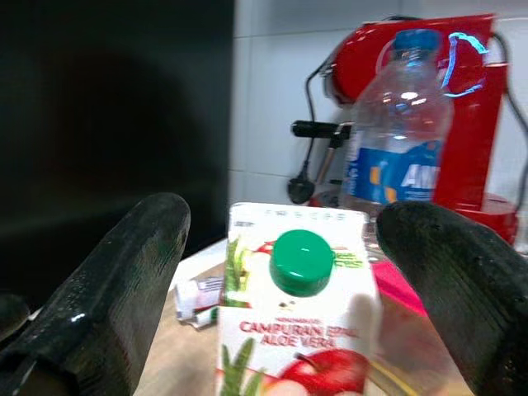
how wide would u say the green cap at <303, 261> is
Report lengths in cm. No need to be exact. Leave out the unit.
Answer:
3
